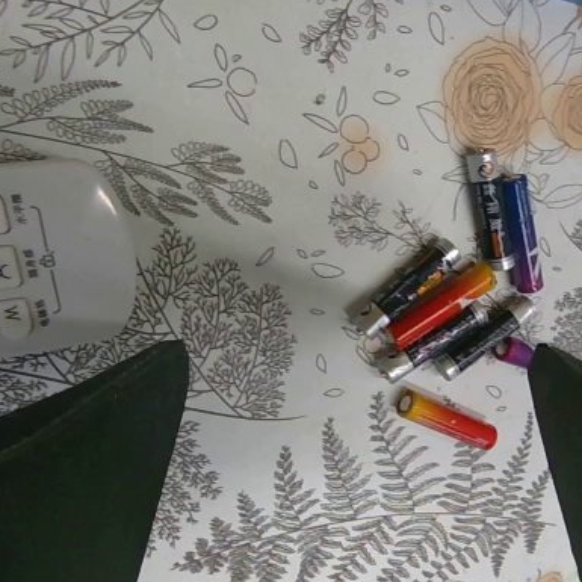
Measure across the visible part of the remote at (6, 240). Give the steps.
True size ≈ 4.5 cm
Opposite edges: (1, 165), (16, 353)
Size in the image = √((16 − 1)² + (353 − 165)²) = 189 px
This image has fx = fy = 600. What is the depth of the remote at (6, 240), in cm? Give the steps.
Distance from the camera = focal length × true size / size in the image = 600 × 4.5 / 189 = 14.3 cm
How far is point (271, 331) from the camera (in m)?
0.190
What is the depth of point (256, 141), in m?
0.173
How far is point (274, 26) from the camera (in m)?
0.167
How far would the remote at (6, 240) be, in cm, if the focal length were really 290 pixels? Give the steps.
Distance from the camera = focal length × true size / size in the image = 290 × 4.5 / 189 = 6.9 cm
